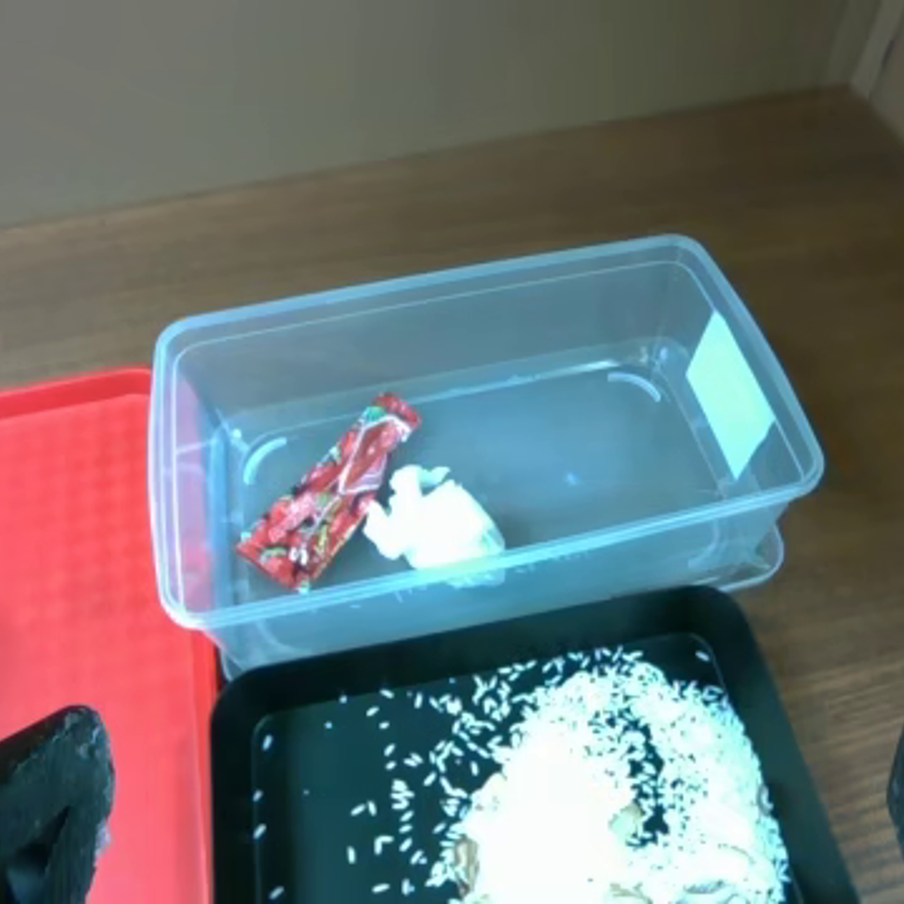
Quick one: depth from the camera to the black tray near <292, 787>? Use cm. 39.9 cm
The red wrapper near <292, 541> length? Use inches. 5.2 in
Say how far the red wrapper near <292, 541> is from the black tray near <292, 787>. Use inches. 5.1 in
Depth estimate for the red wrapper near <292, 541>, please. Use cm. 45.7 cm
